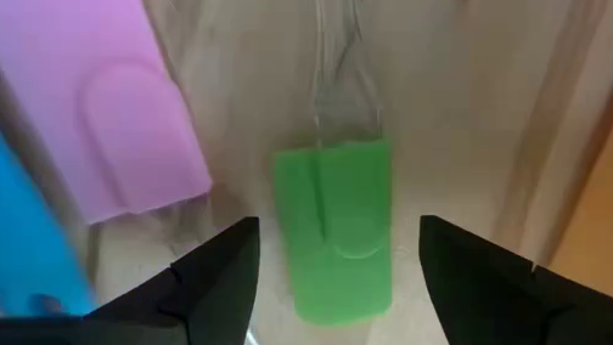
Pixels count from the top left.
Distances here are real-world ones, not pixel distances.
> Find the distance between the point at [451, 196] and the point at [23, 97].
115 mm
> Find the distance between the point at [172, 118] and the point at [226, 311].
44 mm
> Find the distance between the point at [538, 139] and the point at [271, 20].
91 mm
